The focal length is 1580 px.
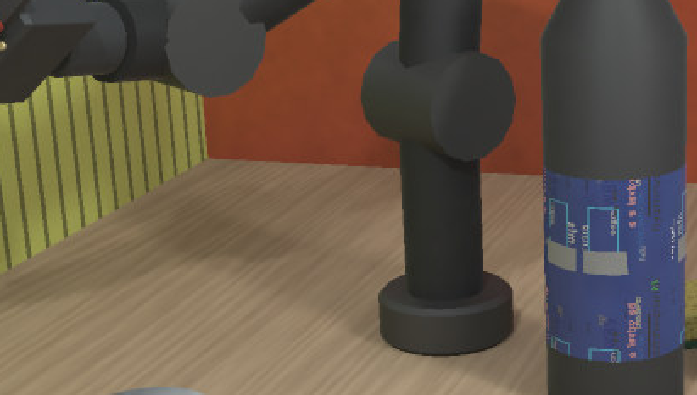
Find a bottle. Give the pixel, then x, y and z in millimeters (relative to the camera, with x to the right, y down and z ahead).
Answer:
(614, 180), at (156, -10, 918)

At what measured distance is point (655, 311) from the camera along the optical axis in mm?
944

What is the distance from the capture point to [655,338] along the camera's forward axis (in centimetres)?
94.9

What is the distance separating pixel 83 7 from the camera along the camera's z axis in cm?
92.6

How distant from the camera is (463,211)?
1074 millimetres

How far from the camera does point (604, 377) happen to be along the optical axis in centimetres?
95.4

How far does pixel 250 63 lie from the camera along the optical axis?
103.0 cm

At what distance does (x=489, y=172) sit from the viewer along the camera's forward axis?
1.535 m
